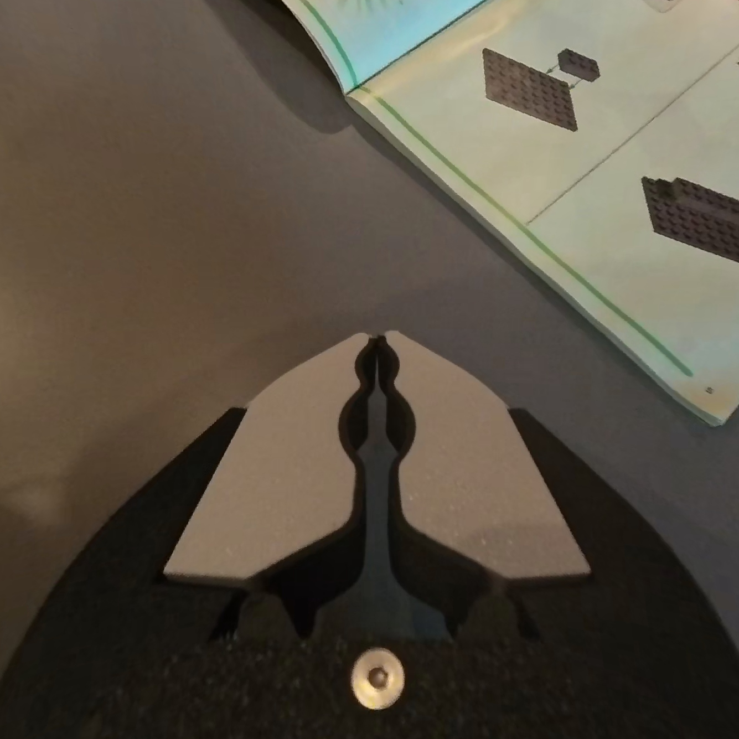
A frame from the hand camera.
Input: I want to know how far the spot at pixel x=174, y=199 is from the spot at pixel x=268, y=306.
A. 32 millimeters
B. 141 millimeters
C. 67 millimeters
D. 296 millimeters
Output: C.
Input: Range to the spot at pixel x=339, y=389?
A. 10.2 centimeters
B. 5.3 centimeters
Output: A.
